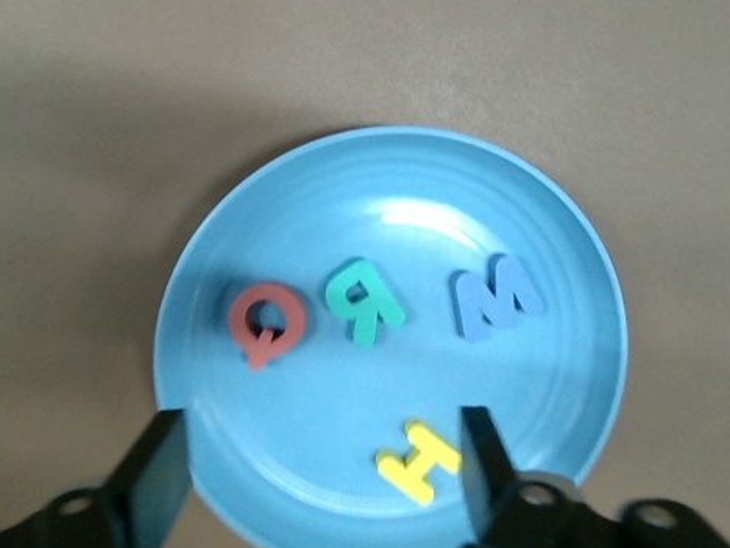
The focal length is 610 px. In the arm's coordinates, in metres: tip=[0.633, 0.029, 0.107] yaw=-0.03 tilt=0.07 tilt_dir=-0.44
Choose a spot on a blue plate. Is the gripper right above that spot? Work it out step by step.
Blue plate: pixel (393, 205)
Going straight down, the gripper lands at: (322, 312)
Offset right in the picture ≈ 0.031 m
Offset up in the picture ≈ 0.046 m
Picture right, in the arm's axes = (cos(yaw), sin(yaw)) = (cos(-0.03), sin(-0.03)) = (1.000, -0.030)
Picture up, in the arm's axes = (-sin(yaw), cos(yaw)) = (0.030, 1.000)
Move = offset right · picture right + offset up · picture up = 0.031 · (1.000, -0.030) + 0.046 · (0.030, 1.000) = (0.032, 0.045) m
New position = tip + move = (0.633, 0.029) + (0.032, 0.045) = (0.665, 0.074) m
Length of the move = √(0.032² + 0.045²) = 0.055 m
Lined up (within 0.02 m)? 0.055 ≥ 0.02, so no
